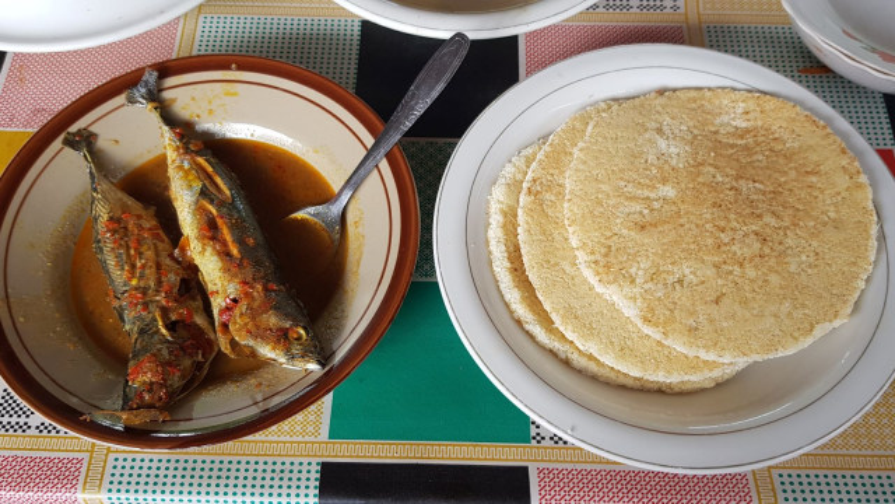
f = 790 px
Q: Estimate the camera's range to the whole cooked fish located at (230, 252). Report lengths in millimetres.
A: 467 mm
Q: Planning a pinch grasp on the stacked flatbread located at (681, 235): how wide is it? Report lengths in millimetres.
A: 198 mm
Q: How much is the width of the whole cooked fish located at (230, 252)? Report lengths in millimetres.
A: 43 mm
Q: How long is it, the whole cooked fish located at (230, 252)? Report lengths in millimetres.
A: 191 mm
